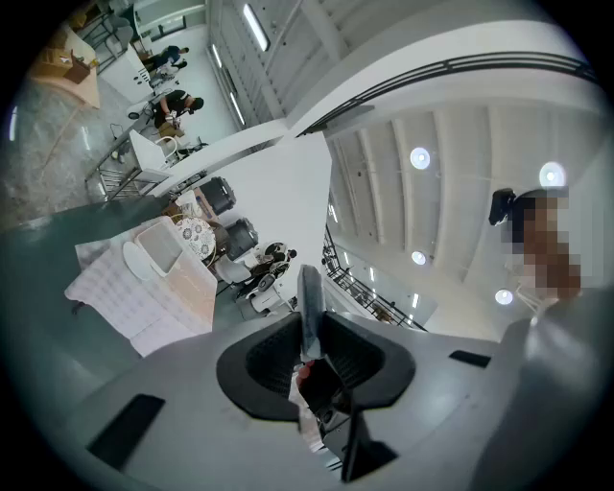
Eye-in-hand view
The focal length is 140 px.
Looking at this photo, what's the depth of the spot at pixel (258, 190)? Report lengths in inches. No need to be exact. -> Roughly 113 inches.
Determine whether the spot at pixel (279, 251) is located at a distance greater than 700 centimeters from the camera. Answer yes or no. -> No
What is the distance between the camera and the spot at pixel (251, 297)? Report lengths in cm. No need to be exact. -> About 341 centimeters.
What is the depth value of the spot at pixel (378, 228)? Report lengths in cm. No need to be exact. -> About 668 centimeters from the camera.
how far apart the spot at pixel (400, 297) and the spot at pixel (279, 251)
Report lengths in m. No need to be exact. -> Looks like 7.11 meters.
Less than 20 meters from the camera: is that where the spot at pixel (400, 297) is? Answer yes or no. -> Yes
